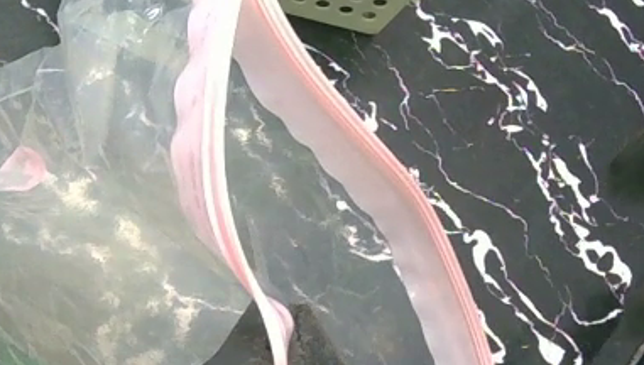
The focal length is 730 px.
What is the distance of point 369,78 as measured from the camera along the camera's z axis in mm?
457

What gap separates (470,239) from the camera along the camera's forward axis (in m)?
0.445

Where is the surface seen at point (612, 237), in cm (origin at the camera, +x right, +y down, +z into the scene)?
(19.0, 3.7, 48.4)

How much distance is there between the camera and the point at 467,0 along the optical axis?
50.6 centimetres

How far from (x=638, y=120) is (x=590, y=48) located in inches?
2.41

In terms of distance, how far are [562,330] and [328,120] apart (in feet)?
1.128

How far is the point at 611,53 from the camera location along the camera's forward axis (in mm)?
538

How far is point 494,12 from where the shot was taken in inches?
20.10

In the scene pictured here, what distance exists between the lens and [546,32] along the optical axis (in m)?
0.522

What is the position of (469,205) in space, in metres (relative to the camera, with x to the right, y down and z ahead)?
(0.090, 0.015, 0.452)

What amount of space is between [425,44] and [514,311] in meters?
0.178

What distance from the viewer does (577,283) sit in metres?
0.462

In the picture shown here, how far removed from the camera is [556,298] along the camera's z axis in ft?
1.487

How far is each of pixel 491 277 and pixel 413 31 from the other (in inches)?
6.50

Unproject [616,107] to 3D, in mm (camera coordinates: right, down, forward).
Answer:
(205, -52, 523)

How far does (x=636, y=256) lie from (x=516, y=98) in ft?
0.427

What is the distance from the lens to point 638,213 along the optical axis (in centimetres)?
49.9
